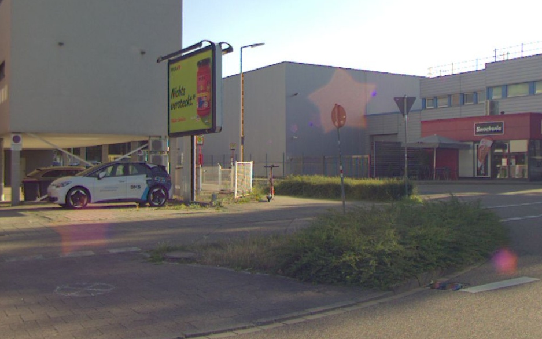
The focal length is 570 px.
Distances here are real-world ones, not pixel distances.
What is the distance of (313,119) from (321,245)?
48.9m

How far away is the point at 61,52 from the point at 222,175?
9057 millimetres

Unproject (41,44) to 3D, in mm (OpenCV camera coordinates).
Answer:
(-8982, -4682, 21675)

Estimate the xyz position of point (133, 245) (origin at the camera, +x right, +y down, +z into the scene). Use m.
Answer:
(-2.32, 1.22, 9.47)

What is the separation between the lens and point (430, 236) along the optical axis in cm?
910

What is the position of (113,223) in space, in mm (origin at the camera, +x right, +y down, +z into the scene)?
(-3305, 1074, 11733)

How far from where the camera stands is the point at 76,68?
2244 centimetres

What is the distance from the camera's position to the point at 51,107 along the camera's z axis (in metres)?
21.9

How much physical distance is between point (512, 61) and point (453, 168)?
11.1m

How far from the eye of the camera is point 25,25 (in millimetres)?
21321

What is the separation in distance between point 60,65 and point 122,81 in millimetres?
2570

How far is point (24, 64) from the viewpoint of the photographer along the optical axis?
21.3 metres

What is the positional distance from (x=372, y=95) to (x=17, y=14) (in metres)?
45.0

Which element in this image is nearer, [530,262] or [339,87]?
[530,262]

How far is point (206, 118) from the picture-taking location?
62.3 feet

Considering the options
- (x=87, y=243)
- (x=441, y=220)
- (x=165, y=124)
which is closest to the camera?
(x=87, y=243)

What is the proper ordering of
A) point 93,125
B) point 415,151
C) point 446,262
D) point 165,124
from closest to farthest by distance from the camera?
1. point 446,262
2. point 93,125
3. point 165,124
4. point 415,151

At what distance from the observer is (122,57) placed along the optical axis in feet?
77.1

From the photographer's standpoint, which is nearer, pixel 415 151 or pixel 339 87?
pixel 415 151

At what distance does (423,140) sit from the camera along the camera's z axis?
35.8 metres

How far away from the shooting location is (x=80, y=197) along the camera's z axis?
18.2 meters

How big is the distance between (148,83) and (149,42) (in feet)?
5.59

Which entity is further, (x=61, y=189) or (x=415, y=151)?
(x=415, y=151)
